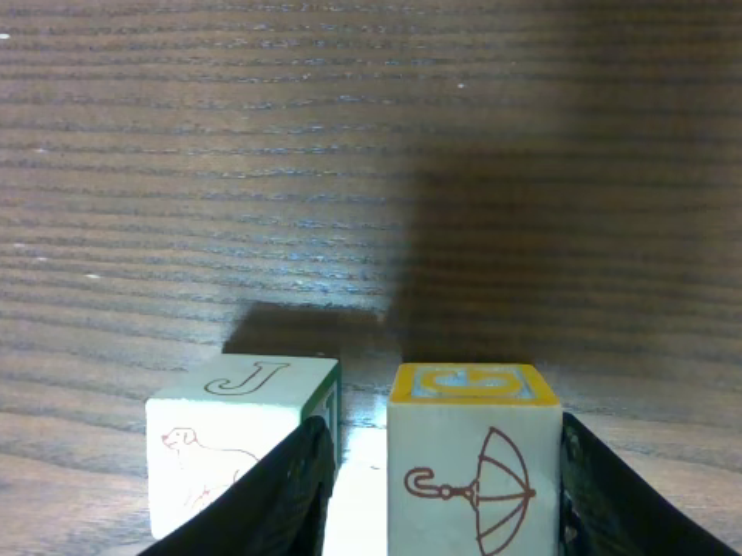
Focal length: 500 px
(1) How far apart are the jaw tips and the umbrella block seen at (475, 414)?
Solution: 0.018 metres
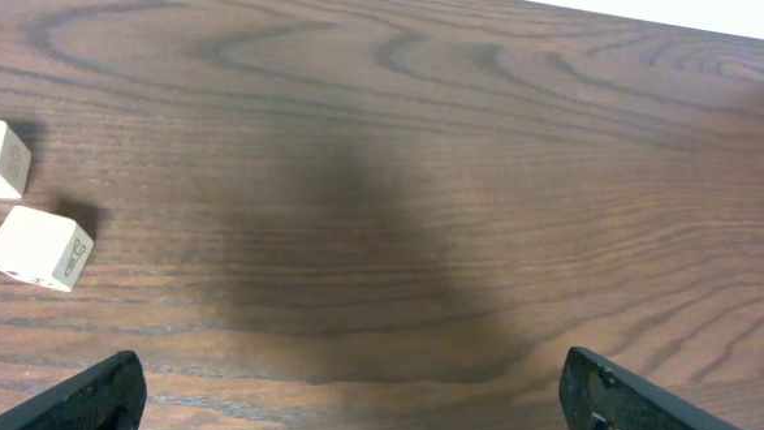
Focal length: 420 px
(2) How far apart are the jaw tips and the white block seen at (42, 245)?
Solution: 0.182 metres
